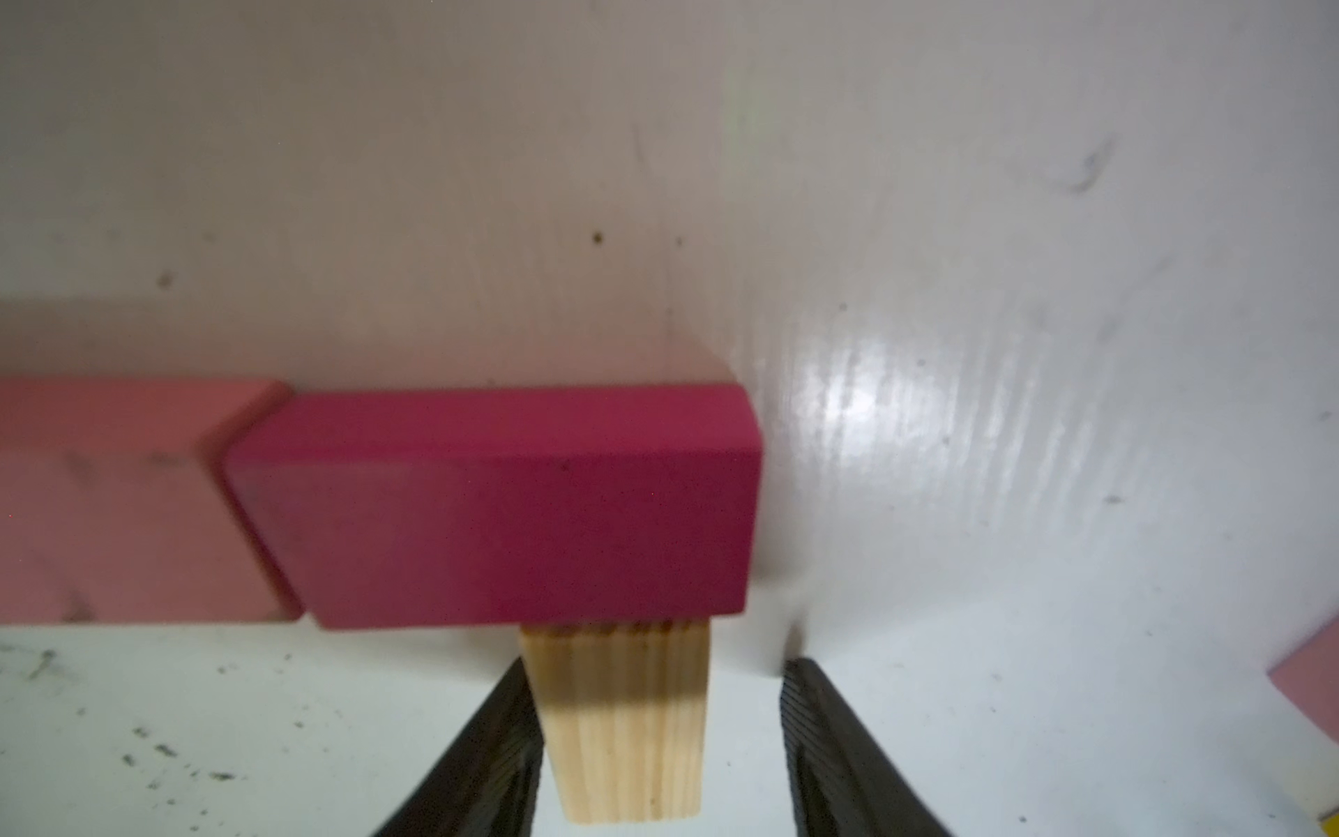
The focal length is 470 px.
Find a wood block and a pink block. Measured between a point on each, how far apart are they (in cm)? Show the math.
Wood block: pixel (616, 678), depth ~ 7.3 cm
Pink block: pixel (127, 542), depth ~ 5.5 cm
Gap in the image plane ~ 6.0 cm
Depth gap = 7.3 - 5.5 = 1.8 cm
Distance = sqrt(gap in the image plane**2 + depth gap**2) = sqrt(6.0**2 + 1.8**2) = 6.3 cm
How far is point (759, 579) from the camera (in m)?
0.084
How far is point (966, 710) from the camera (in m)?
0.110
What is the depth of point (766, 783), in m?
0.124
